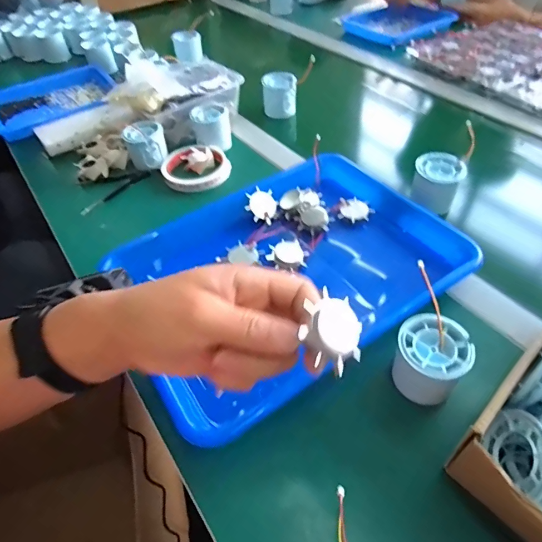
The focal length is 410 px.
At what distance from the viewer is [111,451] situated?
973mm

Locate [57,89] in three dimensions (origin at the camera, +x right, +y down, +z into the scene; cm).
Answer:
(-40.6, -34.5, 77.9)

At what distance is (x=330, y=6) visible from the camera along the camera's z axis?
109.7 centimetres

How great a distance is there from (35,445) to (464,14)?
1.35m

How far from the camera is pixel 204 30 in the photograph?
46.81 inches

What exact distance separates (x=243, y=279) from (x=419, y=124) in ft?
3.69

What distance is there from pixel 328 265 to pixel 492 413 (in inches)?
9.27

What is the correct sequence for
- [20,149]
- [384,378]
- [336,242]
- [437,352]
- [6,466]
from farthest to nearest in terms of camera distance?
[6,466] > [20,149] > [336,242] > [384,378] > [437,352]

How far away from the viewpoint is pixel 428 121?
3.809 ft

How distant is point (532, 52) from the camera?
740mm

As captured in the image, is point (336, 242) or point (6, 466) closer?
point (336, 242)

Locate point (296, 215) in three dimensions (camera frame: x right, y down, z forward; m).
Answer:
(0.030, -0.065, 0.481)

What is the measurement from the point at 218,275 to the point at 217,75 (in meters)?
0.51

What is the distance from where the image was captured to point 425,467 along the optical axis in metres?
0.32

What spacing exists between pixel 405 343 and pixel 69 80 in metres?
0.81

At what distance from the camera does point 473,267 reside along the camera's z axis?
0.40 metres

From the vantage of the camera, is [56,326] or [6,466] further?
[6,466]

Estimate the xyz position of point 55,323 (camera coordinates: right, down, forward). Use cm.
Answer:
(-13.9, 3.4, 26.4)

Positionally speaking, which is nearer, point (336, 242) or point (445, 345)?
point (445, 345)

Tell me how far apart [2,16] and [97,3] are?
0.22 m

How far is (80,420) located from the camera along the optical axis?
94.5cm

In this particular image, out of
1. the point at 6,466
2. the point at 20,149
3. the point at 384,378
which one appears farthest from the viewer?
the point at 6,466

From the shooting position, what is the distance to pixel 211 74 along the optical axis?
0.64 meters
